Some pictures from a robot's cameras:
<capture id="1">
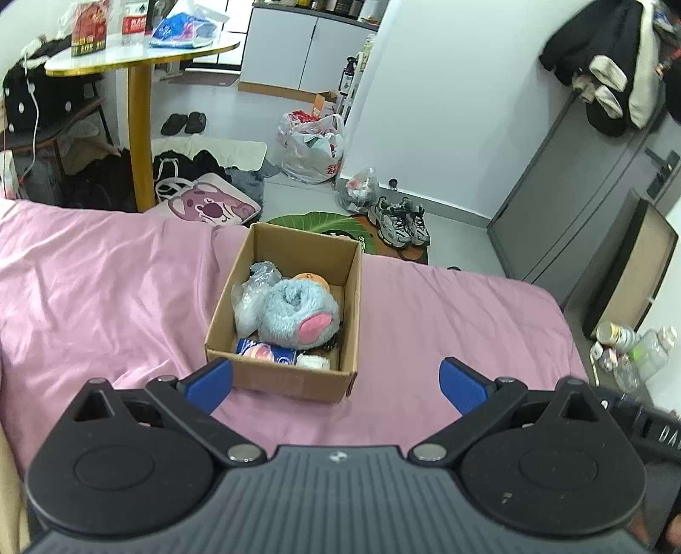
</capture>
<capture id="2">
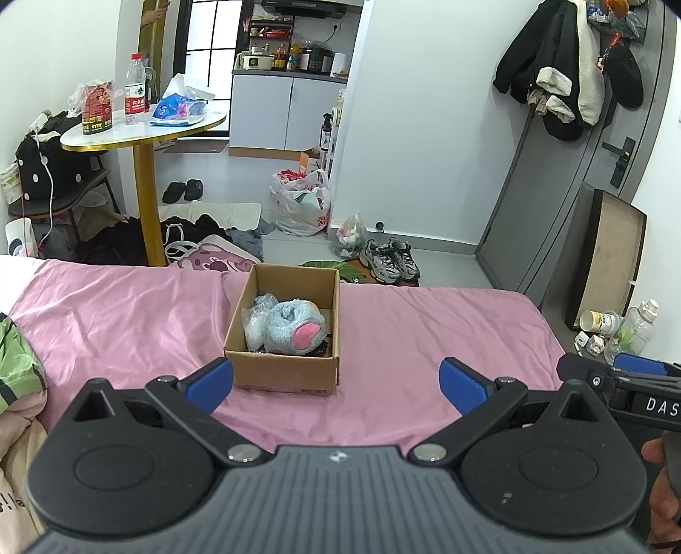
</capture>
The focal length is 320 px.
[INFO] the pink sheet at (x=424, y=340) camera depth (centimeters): 58.2
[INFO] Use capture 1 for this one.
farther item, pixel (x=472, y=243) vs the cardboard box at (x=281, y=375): pixel (x=472, y=243)
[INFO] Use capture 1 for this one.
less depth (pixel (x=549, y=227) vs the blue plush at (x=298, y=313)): blue plush at (x=298, y=313)
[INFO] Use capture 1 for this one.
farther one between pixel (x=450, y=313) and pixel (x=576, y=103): pixel (x=576, y=103)
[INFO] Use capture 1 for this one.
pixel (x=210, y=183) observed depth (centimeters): 111.0
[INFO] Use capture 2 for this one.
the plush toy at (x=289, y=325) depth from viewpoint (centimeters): 45.1
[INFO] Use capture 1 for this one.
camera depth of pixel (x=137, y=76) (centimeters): 59.0
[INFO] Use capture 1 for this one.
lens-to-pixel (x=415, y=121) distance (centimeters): 122.5
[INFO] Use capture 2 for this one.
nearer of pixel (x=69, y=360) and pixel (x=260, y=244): pixel (x=69, y=360)
